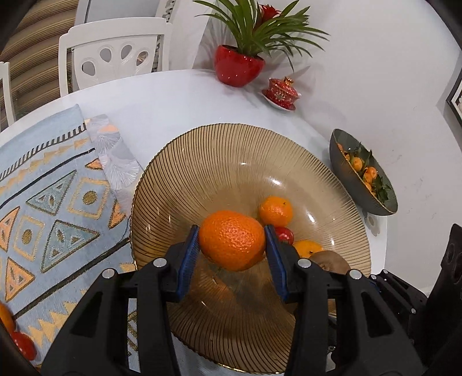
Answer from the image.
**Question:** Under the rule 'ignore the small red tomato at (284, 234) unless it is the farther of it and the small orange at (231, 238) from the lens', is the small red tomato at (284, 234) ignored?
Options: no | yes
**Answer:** no

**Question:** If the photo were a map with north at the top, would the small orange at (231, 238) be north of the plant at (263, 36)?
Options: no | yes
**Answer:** no

